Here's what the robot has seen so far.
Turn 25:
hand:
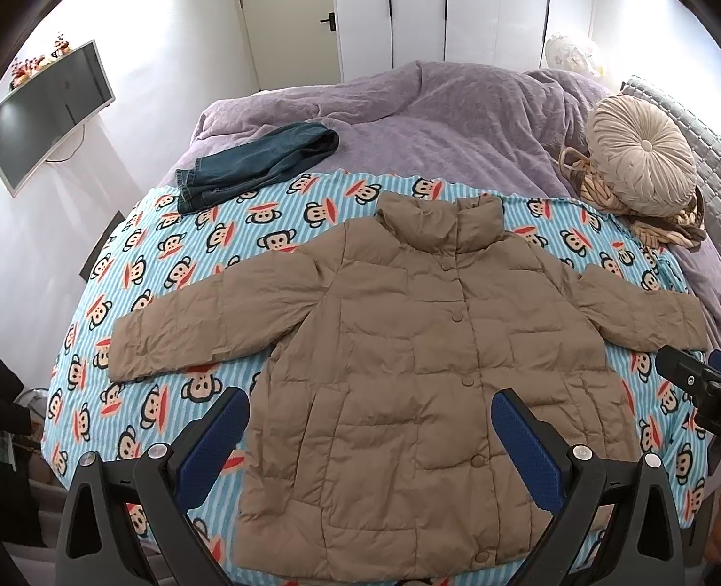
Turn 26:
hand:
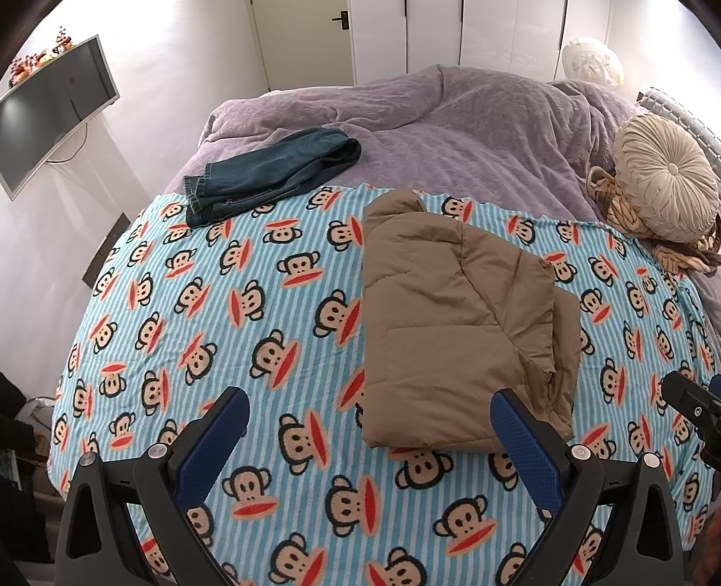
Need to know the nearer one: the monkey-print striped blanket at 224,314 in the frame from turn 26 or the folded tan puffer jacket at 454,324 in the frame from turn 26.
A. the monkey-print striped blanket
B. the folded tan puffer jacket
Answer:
B
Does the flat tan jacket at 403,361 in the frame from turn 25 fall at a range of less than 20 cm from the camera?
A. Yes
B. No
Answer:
B
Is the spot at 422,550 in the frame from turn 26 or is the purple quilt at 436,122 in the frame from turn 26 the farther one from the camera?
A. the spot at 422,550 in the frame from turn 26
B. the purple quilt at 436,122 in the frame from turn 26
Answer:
B
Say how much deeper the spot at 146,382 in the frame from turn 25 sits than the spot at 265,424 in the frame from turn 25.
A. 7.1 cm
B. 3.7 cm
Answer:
A
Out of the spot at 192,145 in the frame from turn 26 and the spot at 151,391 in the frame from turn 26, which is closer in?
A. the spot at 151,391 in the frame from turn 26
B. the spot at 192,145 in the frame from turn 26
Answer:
A
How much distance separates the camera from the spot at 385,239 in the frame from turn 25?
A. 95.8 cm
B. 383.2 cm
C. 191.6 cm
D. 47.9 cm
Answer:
D
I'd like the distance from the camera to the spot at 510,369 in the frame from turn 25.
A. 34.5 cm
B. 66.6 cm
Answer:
A
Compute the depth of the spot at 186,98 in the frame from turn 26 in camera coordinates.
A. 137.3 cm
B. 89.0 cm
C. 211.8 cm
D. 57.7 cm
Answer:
A
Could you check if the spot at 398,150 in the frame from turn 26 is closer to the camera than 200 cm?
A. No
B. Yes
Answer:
B
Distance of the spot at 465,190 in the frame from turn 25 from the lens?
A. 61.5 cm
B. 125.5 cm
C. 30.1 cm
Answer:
A
